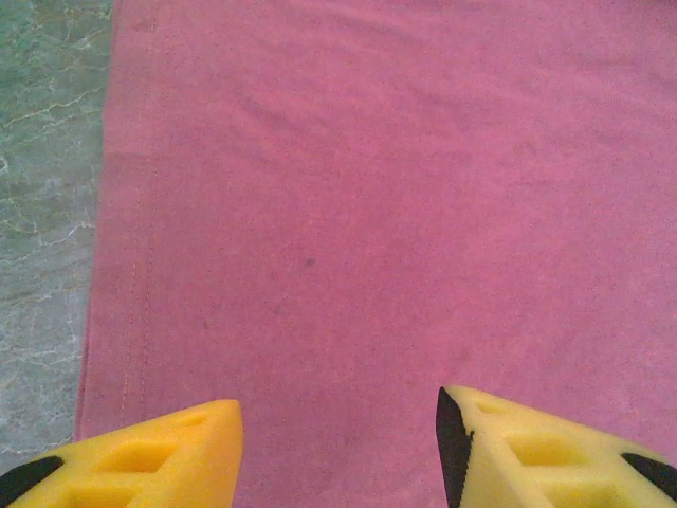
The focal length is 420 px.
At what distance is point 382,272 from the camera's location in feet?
0.597

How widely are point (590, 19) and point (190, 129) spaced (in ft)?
0.710

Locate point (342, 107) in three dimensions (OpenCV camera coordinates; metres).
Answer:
(0.004, -0.068, 0.191)

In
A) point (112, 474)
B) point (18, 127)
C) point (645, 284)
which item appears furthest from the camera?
point (645, 284)

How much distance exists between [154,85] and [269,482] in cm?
17.2

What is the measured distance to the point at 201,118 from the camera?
0.590 feet

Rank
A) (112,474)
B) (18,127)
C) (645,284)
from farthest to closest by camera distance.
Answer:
(645,284)
(18,127)
(112,474)

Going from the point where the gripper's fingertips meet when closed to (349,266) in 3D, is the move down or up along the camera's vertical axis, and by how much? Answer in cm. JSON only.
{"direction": "up", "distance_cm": 3.0}

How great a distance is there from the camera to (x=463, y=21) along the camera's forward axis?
0.683ft

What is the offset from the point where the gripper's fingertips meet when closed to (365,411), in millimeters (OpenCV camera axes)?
(12, 30, 79)

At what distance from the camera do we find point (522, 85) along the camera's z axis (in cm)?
20.8

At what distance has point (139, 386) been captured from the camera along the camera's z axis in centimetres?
16.0

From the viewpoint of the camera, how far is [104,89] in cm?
17.5

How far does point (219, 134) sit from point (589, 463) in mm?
169

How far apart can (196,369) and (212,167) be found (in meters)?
0.084

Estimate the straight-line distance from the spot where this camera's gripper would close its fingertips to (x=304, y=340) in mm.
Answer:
80

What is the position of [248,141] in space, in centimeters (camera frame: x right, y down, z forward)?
(-3.7, -5.0, 18.2)

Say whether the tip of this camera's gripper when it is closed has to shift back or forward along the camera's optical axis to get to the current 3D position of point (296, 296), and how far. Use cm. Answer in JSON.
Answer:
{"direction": "forward", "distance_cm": 8.1}

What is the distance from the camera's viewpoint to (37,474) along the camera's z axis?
6.2 cm

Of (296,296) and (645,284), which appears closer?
(296,296)

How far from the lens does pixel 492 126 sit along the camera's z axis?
20.2 centimetres

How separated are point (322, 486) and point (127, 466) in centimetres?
11.2

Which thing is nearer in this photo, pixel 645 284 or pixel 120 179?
pixel 120 179

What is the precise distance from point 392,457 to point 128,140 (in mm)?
172

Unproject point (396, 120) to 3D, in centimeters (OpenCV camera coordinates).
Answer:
(2.9, -6.3, 19.4)

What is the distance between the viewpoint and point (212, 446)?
0.245ft
